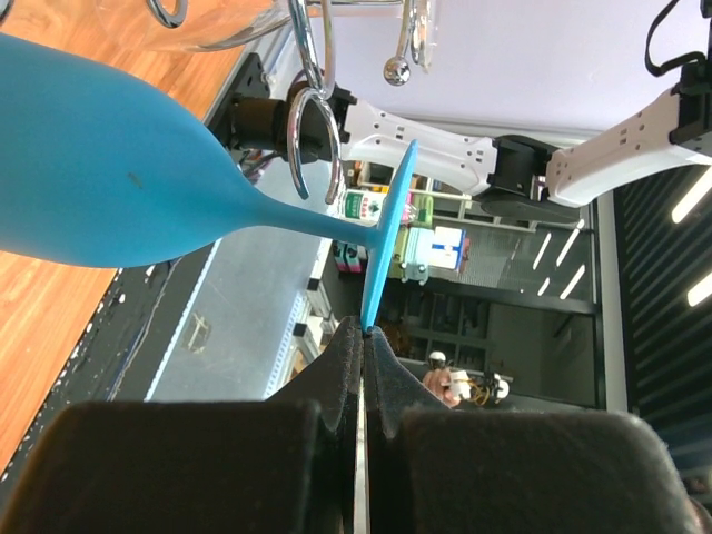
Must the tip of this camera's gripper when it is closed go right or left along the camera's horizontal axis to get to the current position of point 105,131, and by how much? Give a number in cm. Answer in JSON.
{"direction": "left", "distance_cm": 6.6}

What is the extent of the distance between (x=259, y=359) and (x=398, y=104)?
55.8cm

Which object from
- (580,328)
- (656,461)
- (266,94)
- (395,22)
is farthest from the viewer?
(580,328)

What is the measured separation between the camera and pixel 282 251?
793mm

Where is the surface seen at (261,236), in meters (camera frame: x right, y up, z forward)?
(-0.162, 0.055, 0.698)

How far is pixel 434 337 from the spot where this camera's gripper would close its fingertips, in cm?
464.9

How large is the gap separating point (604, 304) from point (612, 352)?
0.45 metres

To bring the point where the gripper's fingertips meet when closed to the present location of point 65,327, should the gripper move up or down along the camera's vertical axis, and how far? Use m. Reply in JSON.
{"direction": "down", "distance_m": 0.028}

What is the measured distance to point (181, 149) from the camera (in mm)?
122

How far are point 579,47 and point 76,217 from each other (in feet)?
2.56

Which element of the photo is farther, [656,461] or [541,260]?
[541,260]

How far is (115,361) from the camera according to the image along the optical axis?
412 millimetres

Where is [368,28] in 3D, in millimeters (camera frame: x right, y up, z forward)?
(10, 414, 736)

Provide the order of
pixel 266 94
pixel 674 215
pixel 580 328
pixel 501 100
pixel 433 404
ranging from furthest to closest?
pixel 580 328, pixel 674 215, pixel 501 100, pixel 266 94, pixel 433 404

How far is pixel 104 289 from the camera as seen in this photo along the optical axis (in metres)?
0.39

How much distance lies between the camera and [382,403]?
7.7 centimetres

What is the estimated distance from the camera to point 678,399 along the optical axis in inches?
124.41

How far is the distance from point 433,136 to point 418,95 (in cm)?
35.8

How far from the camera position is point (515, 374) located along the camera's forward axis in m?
4.41

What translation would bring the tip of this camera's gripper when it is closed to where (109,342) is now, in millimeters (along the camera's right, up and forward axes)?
(-235, -48, 251)

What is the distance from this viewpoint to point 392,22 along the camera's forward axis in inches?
28.26

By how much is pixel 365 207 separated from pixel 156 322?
0.66 m

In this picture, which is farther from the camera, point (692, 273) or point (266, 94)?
point (692, 273)

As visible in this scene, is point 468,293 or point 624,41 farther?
point 468,293

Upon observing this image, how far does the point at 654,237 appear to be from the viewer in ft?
12.43

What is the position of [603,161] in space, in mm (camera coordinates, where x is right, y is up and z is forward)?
(254, 115, 454)
